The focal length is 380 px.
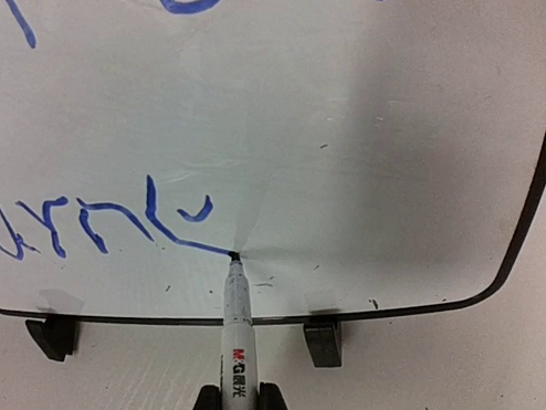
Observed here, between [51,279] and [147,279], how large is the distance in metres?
0.059

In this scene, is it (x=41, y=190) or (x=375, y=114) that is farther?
(x=41, y=190)

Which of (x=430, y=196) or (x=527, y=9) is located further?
(x=430, y=196)

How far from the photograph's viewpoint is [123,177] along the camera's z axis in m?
0.119

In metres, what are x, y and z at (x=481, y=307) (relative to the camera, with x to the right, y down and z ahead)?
(0.108, 0.052, 0.172)

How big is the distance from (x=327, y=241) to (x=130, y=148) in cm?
7.3

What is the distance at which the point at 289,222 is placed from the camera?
0.128m

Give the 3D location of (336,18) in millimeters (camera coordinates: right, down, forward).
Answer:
(15, -43, 80)

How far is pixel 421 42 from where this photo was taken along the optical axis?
0.271 feet

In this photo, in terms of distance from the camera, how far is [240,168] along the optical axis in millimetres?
113

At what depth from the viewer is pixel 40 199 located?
129 mm

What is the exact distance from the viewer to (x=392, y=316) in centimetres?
16.6

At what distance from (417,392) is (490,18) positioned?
163 mm

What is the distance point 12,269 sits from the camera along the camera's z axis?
167 mm

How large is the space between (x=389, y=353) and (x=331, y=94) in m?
0.135

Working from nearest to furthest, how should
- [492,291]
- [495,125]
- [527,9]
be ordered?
[527,9] < [495,125] < [492,291]

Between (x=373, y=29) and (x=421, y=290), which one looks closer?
(x=373, y=29)

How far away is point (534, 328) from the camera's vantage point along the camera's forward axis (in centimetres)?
16.1

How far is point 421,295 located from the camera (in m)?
0.153

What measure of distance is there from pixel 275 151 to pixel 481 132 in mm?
61

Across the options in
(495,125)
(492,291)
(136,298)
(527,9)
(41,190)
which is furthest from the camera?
(136,298)

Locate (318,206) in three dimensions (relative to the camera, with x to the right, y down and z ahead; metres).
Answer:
(0.015, 0.000, 0.122)
